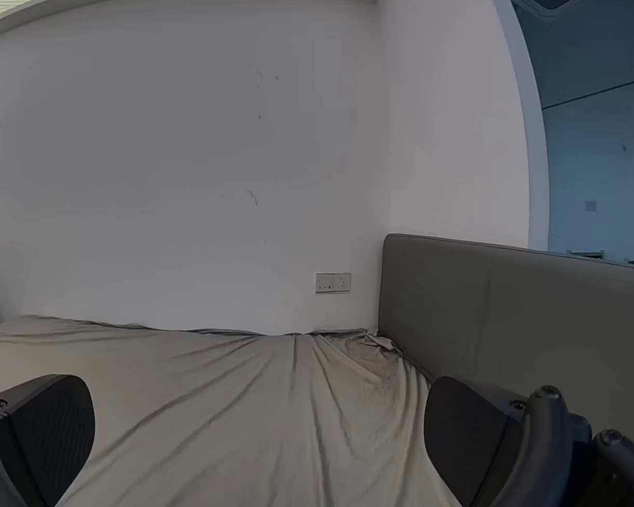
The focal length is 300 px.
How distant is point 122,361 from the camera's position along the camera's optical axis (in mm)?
916

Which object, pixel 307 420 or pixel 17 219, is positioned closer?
pixel 307 420

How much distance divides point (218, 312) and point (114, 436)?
0.835 m

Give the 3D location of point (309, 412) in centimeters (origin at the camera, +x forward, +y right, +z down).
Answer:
(80.5, -0.6, 47.1)

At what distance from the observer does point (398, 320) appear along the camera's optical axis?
4.231ft

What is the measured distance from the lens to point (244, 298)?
1371mm

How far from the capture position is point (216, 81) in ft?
3.969

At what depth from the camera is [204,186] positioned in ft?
4.141

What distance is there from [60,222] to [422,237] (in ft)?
5.569

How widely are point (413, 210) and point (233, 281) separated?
884mm

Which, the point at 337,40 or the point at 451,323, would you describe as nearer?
the point at 451,323

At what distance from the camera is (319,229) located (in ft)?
4.635

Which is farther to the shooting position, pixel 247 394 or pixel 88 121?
pixel 88 121

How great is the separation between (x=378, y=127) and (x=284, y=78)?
530 mm

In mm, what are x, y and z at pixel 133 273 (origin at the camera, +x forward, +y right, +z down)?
(1226, -865, 102)

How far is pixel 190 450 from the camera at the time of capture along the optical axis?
573 millimetres

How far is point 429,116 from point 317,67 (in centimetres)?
62.8

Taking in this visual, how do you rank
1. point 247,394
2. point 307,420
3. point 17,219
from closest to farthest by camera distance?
point 307,420
point 247,394
point 17,219

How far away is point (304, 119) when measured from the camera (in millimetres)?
1335

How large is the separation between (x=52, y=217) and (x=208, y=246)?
2.836 feet

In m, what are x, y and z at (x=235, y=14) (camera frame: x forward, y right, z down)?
(1.180, -0.362, -1.254)

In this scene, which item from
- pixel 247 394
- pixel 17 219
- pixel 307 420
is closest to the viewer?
pixel 307 420

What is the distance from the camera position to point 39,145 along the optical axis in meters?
1.003
